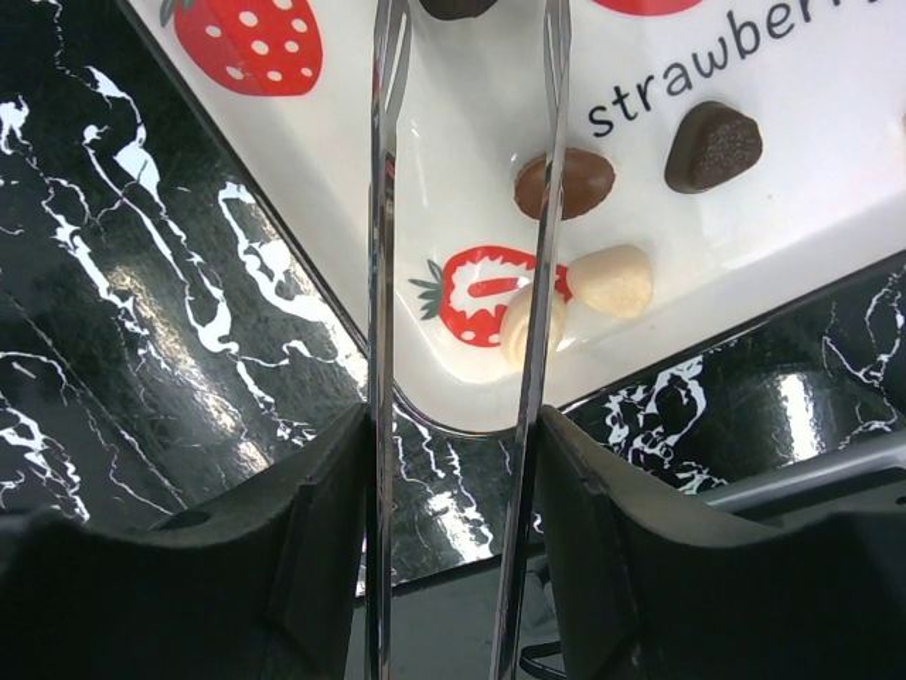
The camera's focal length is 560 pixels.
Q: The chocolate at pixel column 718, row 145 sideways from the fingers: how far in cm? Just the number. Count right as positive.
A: 9.5
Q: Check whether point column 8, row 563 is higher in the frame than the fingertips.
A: no
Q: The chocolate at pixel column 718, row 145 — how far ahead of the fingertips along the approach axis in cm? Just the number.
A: 10.0
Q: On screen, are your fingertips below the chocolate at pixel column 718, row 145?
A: yes
